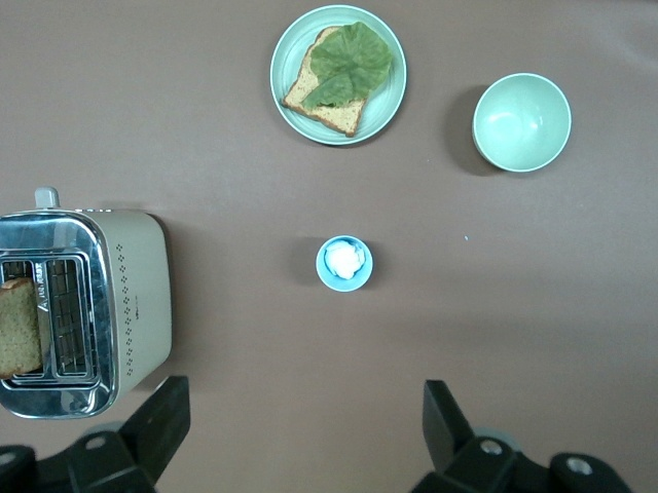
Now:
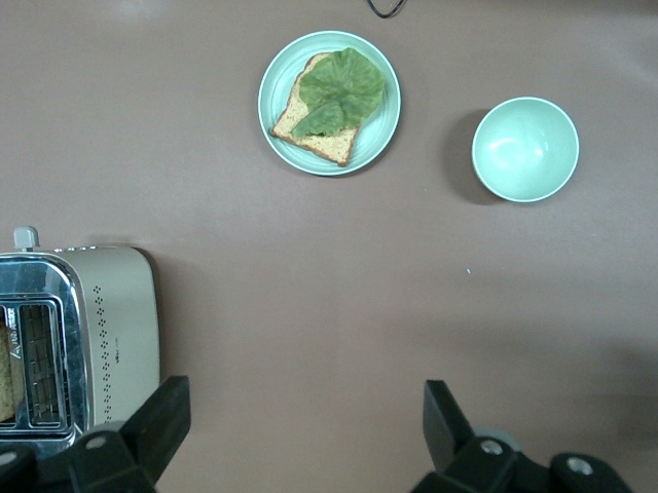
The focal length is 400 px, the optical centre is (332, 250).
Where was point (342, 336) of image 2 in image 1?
[347, 299]
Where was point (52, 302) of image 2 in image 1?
[79, 257]
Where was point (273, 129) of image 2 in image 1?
[285, 100]
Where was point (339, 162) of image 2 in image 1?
[347, 133]
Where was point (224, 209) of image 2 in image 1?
[235, 176]
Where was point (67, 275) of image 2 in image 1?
[93, 232]
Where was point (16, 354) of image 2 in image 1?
[44, 307]
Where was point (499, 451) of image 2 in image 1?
on the gripper
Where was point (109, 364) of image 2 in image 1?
[130, 319]
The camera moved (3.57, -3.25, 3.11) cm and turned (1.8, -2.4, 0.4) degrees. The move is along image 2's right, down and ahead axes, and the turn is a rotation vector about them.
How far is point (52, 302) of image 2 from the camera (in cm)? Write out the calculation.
Match in image 1: (79, 257)
Lens distortion: small
With the camera's turn undone = (79, 257) rotated by (-1.8, 2.4, -0.4) degrees = (102, 271)
Parallax in x = 102 − 52 = 50 px
Pixels from centre = 102 − 332 = -230 px
Depth = (focal length × move right − pixels from centre × move ahead) ÷ parallax = (400 × 3.57 − (-230) × 3.11) ÷ 50 = (1428 − (-715.3)) ÷ 50 = 2143.3 ÷ 50 = 42.9 cm
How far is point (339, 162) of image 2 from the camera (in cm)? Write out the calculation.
Match in image 1: (347, 133)
Lens distortion: small
With the camera's turn undone = (347, 133) rotated by (-1.8, 2.4, -0.4) degrees = (363, 146)
Parallax in x = 363 − 339 = 24 px
Pixels from centre = 363 − 332 = 31 px
Depth = (focal length × move right − pixels from centre × move ahead) ÷ parallax = (400 × 3.57 − 31 × 3.11) ÷ 24 = (1428 − 96.41) ÷ 24 = 1331.59 ÷ 24 = 55.5 cm
